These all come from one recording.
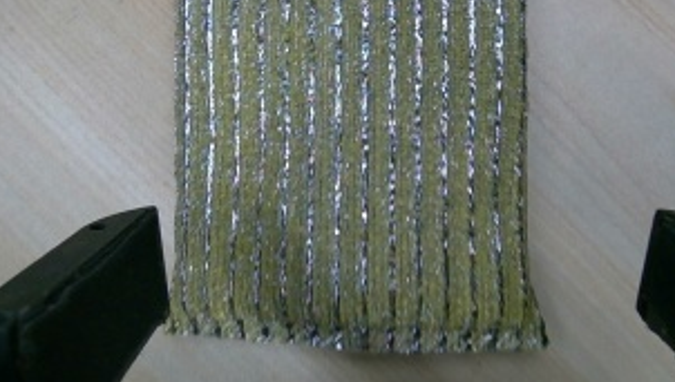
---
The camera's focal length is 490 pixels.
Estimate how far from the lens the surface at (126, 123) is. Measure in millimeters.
Around 135mm.

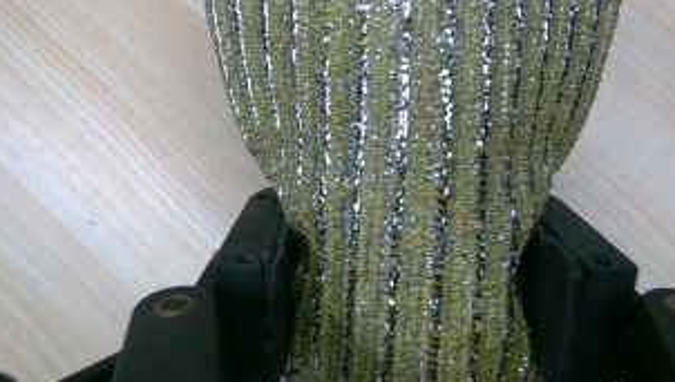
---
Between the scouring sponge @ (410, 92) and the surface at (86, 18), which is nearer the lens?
Closer: the scouring sponge @ (410, 92)

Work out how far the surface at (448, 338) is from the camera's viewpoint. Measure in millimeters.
Close to 76mm.

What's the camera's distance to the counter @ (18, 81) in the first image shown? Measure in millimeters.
Depth: 138mm.

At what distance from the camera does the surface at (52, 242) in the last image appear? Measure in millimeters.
Estimated at 163mm.

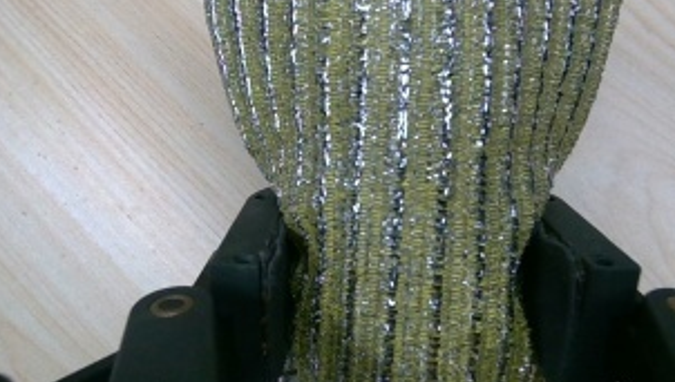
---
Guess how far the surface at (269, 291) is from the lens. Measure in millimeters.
About 75mm from the camera.

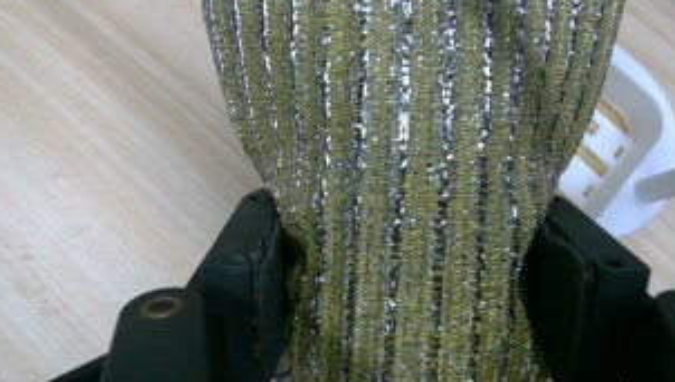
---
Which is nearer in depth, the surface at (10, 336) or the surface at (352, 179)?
the surface at (352, 179)

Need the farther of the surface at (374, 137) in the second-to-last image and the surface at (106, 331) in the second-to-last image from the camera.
The more distant is the surface at (106, 331) in the second-to-last image.

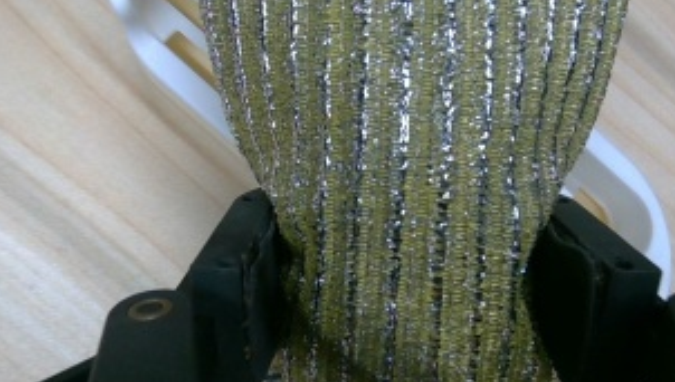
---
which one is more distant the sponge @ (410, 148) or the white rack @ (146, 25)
The white rack is more distant.

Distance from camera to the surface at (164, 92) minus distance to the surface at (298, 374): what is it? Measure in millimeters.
by 52mm

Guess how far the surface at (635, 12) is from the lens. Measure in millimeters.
The depth is 165mm.

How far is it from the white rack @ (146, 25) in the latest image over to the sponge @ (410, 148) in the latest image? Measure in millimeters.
About 84mm.

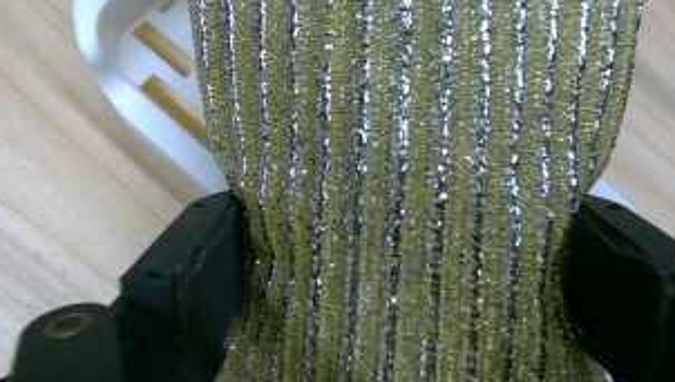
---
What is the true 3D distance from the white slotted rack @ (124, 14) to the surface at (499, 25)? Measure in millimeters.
It comes to 88mm.

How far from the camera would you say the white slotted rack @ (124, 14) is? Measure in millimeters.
About 115mm.

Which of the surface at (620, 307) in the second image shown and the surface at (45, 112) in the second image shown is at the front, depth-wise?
The surface at (620, 307) in the second image shown.

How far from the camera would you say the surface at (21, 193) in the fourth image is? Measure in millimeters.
158mm or so.

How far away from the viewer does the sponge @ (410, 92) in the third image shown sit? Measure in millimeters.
71mm or so.

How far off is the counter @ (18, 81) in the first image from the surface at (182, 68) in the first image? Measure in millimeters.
Estimated: 47mm.

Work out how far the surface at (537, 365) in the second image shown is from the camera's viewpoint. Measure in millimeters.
It's about 79mm away.

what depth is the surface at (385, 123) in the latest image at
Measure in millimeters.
Roughly 74mm.

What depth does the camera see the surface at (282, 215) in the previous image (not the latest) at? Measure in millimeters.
Its depth is about 84mm.

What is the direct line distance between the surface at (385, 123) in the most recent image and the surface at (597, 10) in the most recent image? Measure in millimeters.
Close to 36mm.

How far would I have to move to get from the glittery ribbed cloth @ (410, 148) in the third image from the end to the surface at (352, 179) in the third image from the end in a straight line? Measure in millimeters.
Around 10mm, point to point.

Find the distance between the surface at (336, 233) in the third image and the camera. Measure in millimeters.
Close to 78mm.

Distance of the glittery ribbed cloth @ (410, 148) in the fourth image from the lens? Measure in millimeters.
Roughly 73mm from the viewpoint.

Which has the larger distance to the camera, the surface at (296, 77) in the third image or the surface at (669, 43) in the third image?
I'd go with the surface at (669, 43) in the third image.

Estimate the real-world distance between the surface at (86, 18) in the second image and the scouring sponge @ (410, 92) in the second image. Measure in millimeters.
That's roughly 146mm.

